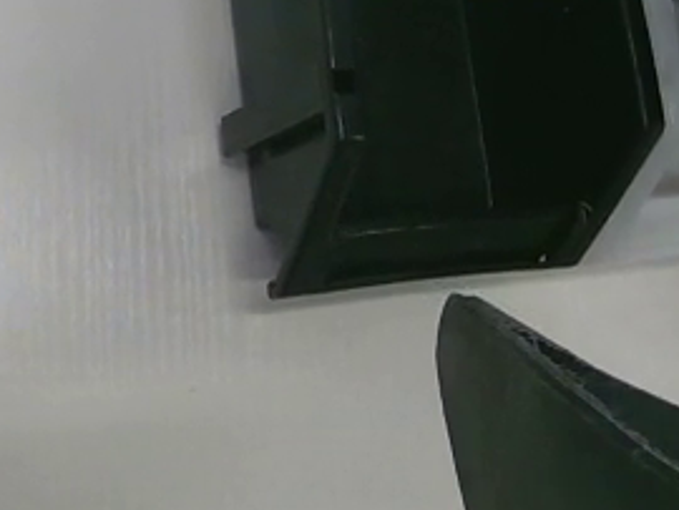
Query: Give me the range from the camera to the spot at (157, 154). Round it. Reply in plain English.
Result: Close to 32 cm.
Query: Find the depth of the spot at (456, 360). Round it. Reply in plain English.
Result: 14 cm, roughly.
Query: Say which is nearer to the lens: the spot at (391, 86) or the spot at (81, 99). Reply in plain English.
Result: I'd say the spot at (81, 99).
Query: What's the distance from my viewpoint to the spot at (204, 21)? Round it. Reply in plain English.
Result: Its depth is about 34 cm.
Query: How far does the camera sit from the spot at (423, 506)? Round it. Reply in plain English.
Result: That's 36 cm.
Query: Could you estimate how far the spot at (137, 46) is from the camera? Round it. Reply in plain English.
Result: 32 cm or so.
